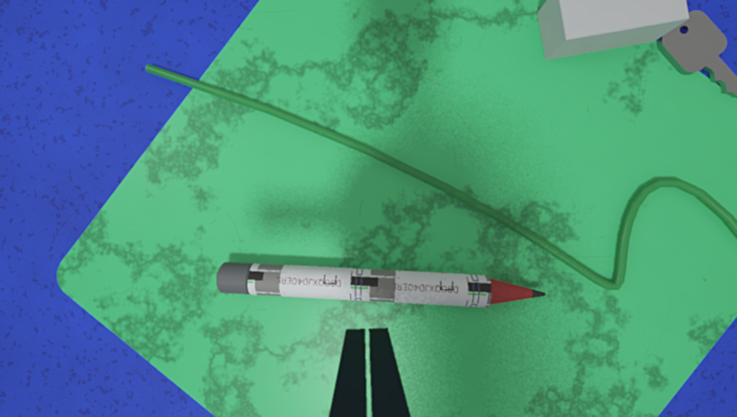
How far is the block at (605,23) located from the marker at (368,285)?
1) 9.5 cm 2) 3.8 cm 3) 6.0 cm 4) 15.0 cm
4)
Can you tell how far the marker at (368,285) is from the camera?
1) 11.7 cm 2) 8.2 cm 3) 16.5 cm 4) 23.3 cm
3)
What distance is the block at (605,23) from the camera at?
1) 7.2 cm 2) 15.6 cm
2)
what depth is the key at (699,50) at
1) 17.1 cm 2) 27.4 cm
1)
If I'm looking through this camera, how far away is the surface at (658,121)?
1) 31.3 cm 2) 9.8 cm 3) 17.5 cm
3)
Please estimate how far the surface at (372,44) lies from the key at (699,50).
1) 15.1 cm 2) 31.8 cm
1)
Distance of the surface at (372,44) from the lens?
1) 18.1 cm 2) 11.2 cm
1)
